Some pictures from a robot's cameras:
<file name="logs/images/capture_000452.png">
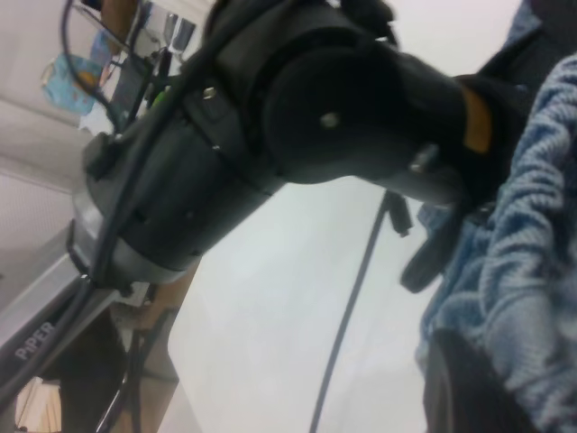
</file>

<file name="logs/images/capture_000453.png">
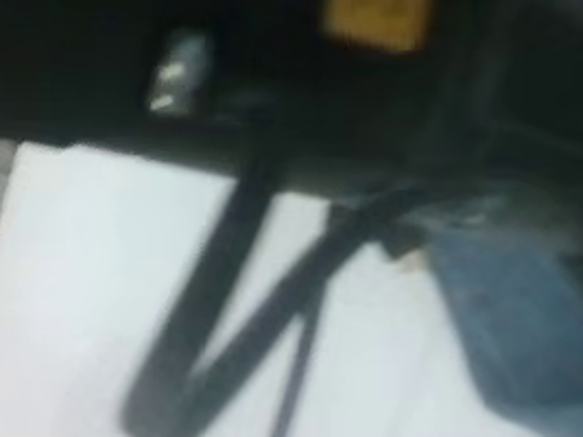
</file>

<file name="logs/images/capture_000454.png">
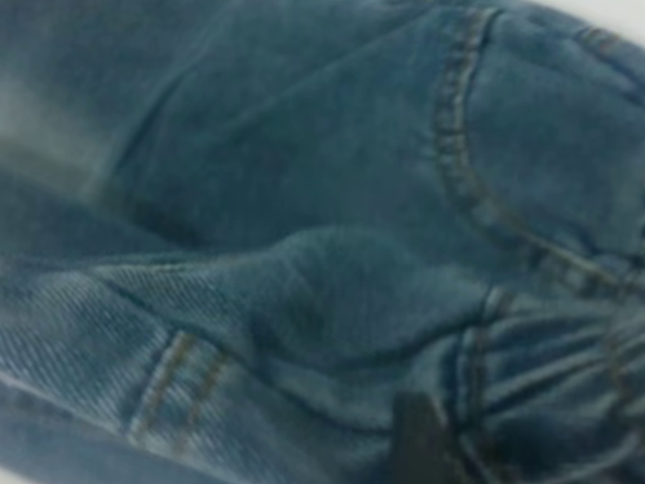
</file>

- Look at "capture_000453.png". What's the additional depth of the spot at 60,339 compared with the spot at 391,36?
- 51.0 centimeters
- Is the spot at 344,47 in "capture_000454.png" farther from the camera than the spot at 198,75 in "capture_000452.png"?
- yes
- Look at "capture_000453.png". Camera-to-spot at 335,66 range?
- 21.0 centimeters
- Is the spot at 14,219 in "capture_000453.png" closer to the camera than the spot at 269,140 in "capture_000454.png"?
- no
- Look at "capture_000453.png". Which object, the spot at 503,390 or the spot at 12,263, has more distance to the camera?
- the spot at 12,263
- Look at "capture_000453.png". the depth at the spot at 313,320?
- 50.2 centimeters
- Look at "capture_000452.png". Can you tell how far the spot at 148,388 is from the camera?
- 286.9 centimeters
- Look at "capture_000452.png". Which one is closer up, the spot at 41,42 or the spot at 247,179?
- the spot at 247,179
